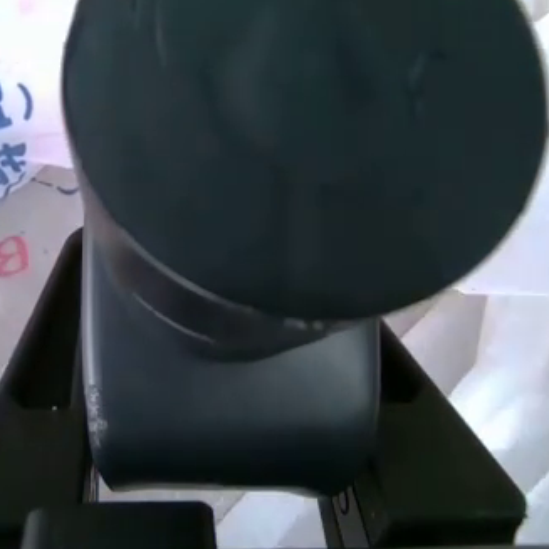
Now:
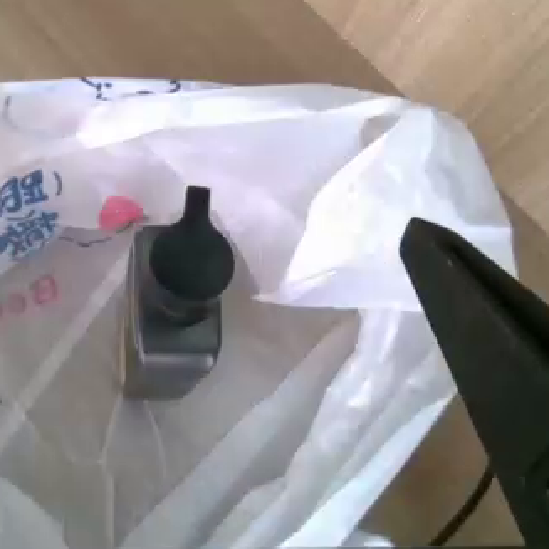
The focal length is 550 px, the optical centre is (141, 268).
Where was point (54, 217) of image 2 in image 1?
[21, 151]
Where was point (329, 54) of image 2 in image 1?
out of view
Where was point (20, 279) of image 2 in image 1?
out of view
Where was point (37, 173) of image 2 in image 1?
out of view
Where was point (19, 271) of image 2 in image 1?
out of view
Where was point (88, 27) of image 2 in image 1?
out of view
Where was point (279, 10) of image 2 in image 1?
out of view
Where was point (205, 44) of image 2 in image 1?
out of view
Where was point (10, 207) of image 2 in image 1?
out of view
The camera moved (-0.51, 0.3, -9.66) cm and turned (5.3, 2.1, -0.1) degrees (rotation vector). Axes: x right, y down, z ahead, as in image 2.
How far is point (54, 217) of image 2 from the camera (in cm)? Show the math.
Match in image 1: (21, 151)
Lens distortion: small
With the camera's turn undone = (21, 151) rotated by (-5.3, -2.1, 0.1) degrees = (2, 202)
Parallax in x = 2 - 54 = -52 px
Pixels from centre = 2 - 141 = -139 px
Depth = (focal length * move right - pixels from centre * move ahead) / parallax = (550 * (-0.51) - (-139) * (-9.66)) / (-52) = (-280.5 - 1342.74) / (-52) = -1623.24 / (-52) = 31.2 cm
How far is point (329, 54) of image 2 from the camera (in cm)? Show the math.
Match in image 1: out of view, so can't triangulate
Depth by eye ~ 37.8 cm
